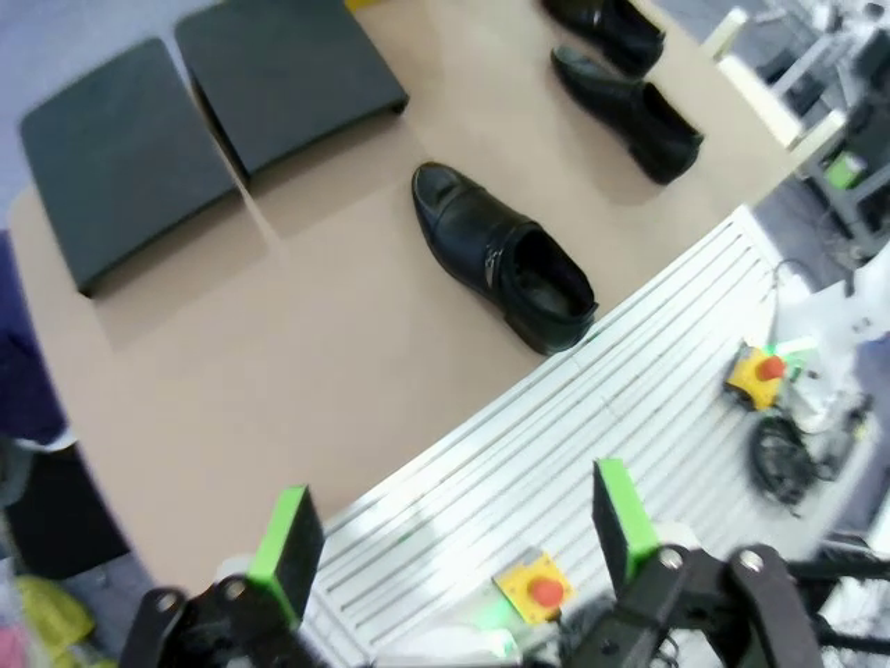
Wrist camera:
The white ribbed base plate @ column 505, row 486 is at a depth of 659 mm.
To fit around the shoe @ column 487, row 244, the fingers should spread 95 mm.
